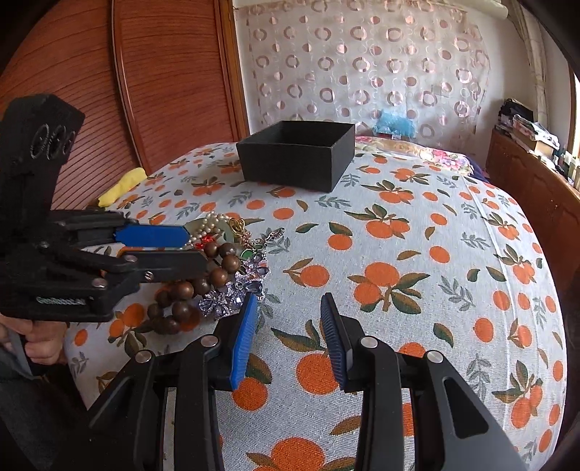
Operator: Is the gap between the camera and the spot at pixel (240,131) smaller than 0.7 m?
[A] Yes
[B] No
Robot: [B] No
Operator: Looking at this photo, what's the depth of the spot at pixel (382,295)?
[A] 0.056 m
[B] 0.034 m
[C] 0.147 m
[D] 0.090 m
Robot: [C] 0.147 m
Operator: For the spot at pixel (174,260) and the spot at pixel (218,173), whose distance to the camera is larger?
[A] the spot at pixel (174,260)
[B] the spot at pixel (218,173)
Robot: [B] the spot at pixel (218,173)
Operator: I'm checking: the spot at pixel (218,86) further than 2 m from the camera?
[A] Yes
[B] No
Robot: [B] No
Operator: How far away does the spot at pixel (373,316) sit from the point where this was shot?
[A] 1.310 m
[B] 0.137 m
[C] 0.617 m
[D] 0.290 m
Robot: [B] 0.137 m
